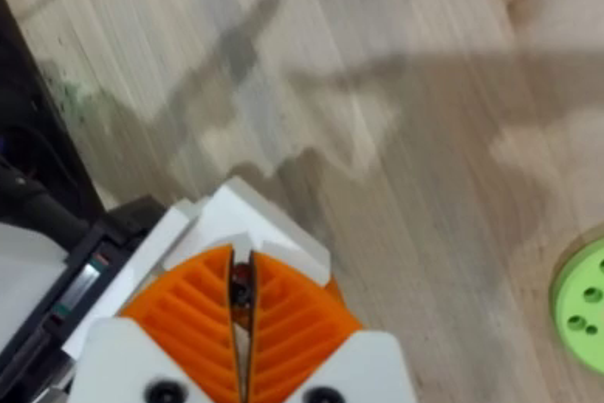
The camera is 14.4in above the table.
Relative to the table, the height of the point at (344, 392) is 11.1in.
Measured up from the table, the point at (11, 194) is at 6.9in.
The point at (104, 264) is 7.6in above the table.
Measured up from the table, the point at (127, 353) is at 11.2in.
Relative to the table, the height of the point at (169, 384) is 11.3in.
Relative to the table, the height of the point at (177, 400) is 11.4in.
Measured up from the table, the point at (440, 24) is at 0.0in.
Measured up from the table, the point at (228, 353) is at 10.8in.
